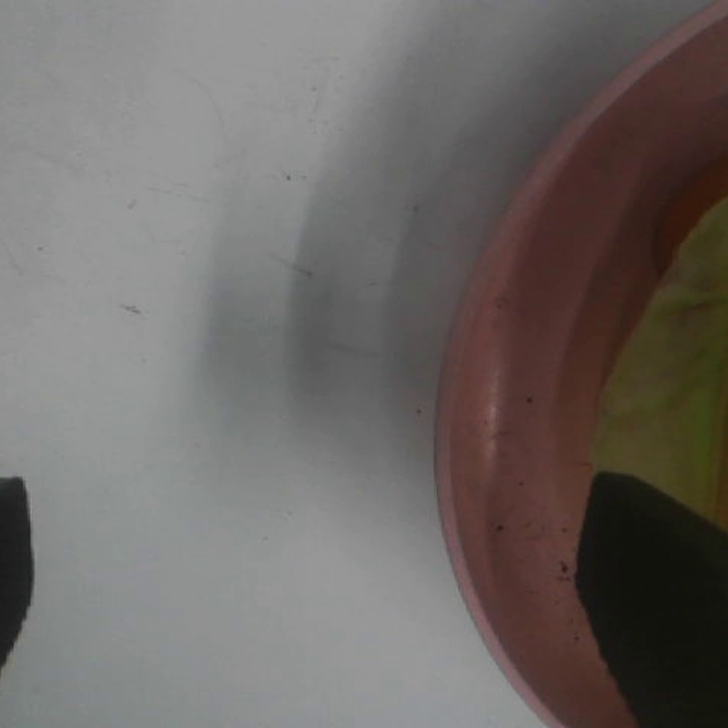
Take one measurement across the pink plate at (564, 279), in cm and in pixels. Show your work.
True size ≈ 15.2 cm
Edge pixels: (505, 672), (672, 32)
Apparent size = √((672 − 505)² + (672 − 32)²) = 661 px
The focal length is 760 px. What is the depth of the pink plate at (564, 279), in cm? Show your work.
Depth = focal length × true size / apparent size = 760 × 15.2 / 661 = 17.5 cm
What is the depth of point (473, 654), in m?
0.21
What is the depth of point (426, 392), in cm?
19.7
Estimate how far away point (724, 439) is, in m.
0.15
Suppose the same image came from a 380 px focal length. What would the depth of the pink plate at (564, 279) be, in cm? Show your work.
Depth = focal length × true size / apparent size = 380 × 15.2 / 661 = 8.7 cm
